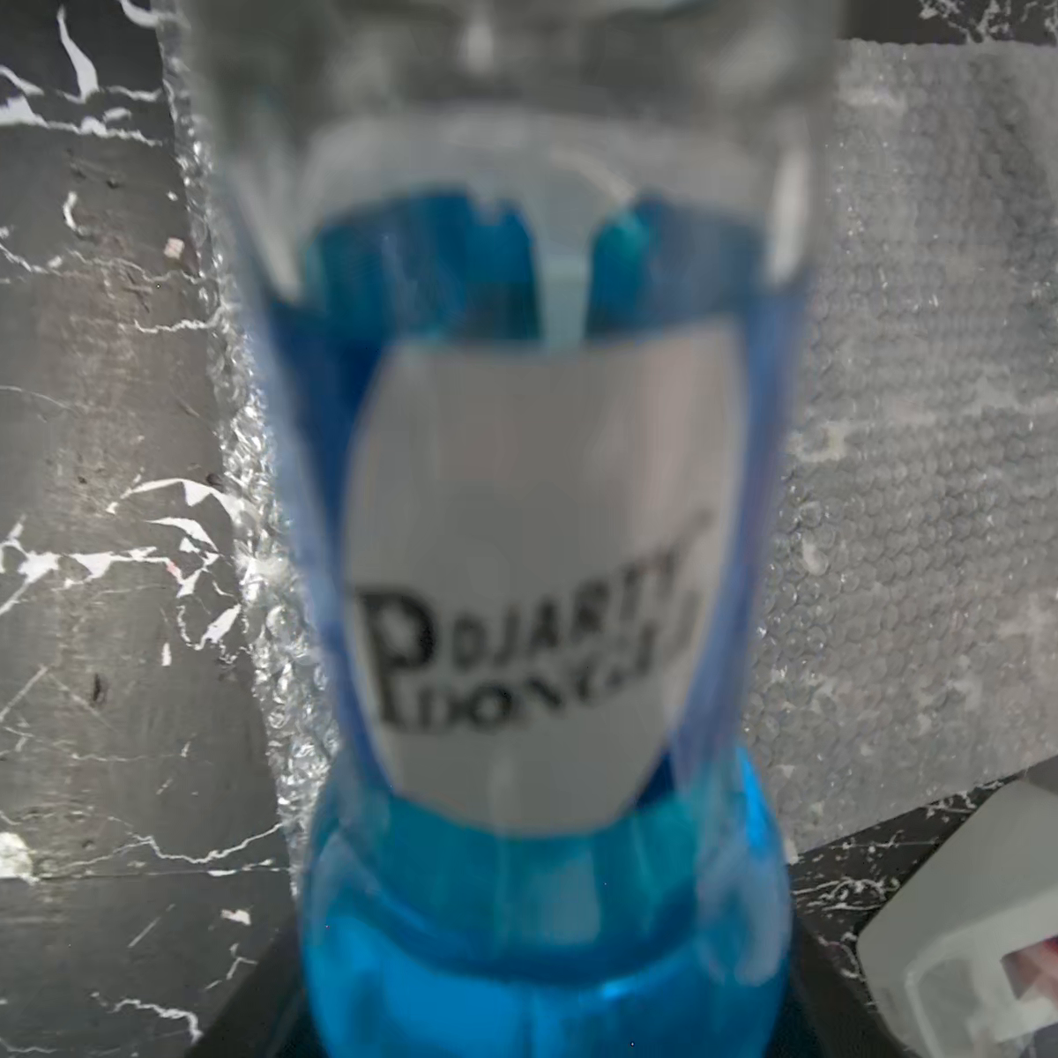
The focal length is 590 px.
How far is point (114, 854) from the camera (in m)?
0.17
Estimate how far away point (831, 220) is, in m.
0.26
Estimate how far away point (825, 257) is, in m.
0.26
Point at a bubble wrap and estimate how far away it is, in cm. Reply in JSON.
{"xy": [963, 570], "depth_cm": 27.5}
